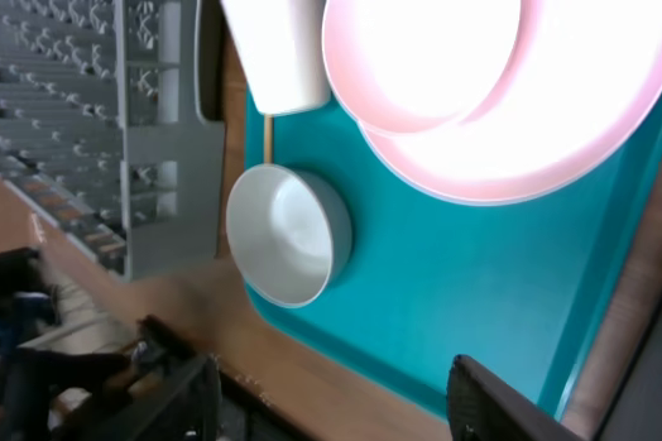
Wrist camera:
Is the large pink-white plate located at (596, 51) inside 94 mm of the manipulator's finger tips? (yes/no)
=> No
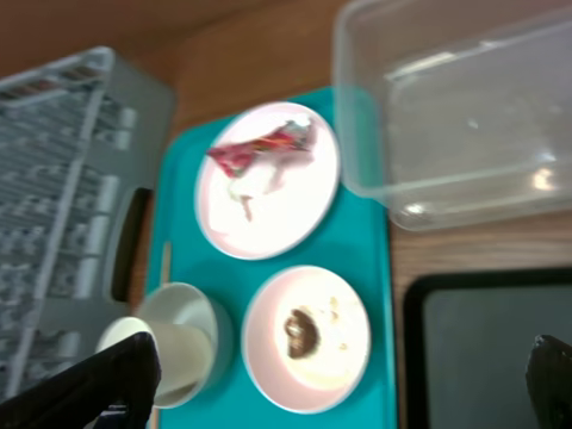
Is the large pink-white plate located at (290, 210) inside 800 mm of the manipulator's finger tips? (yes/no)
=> Yes
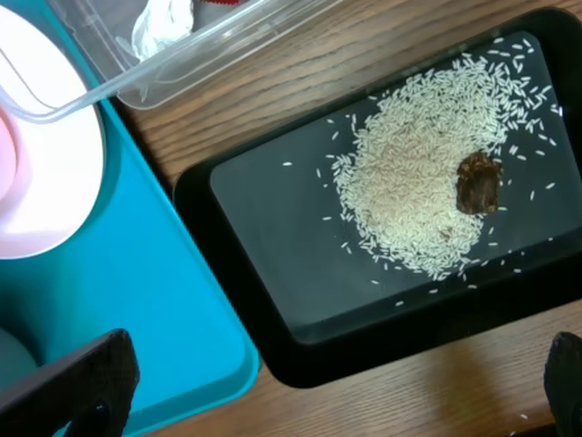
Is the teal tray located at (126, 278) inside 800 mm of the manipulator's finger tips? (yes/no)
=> Yes
